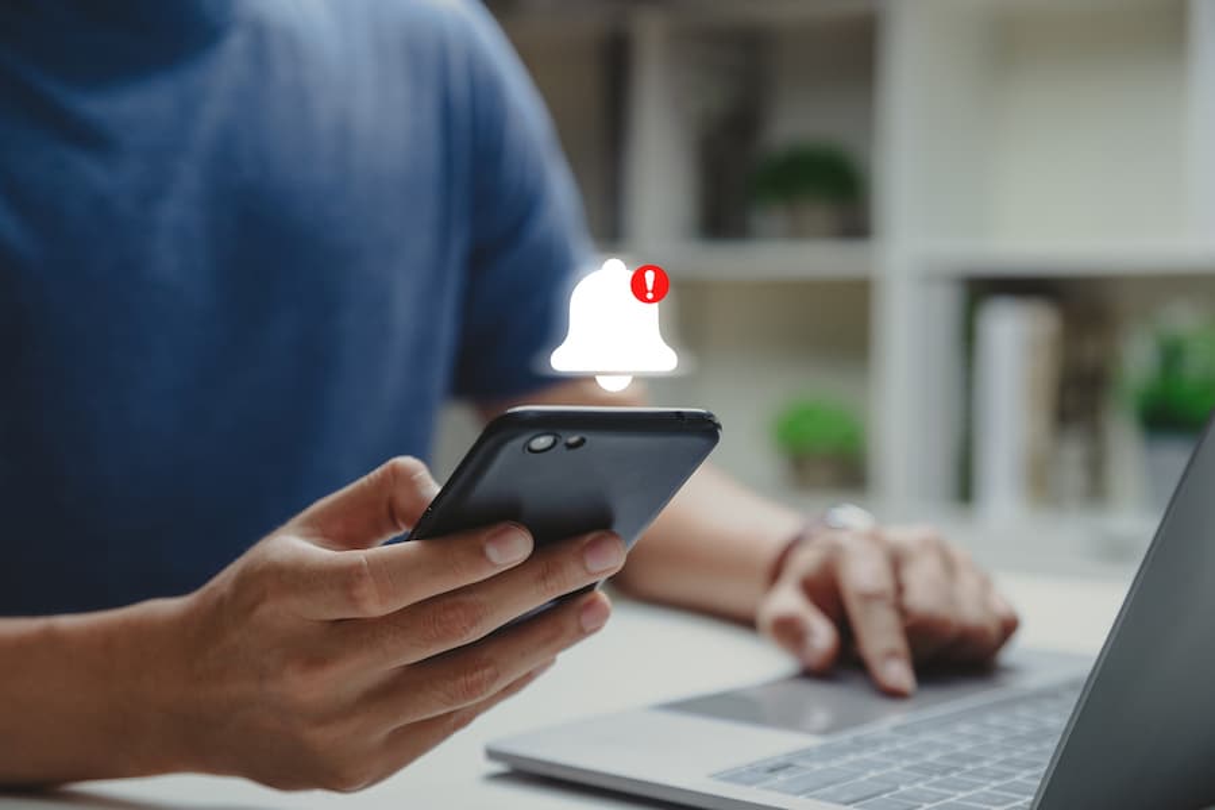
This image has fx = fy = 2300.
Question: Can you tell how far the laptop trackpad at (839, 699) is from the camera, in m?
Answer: approximately 0.794 metres

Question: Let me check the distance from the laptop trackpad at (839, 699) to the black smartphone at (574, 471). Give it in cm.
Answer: approximately 22.7 centimetres

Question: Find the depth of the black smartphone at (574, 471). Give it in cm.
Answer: approximately 60.3 centimetres

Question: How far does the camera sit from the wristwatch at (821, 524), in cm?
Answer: approximately 95.1 centimetres

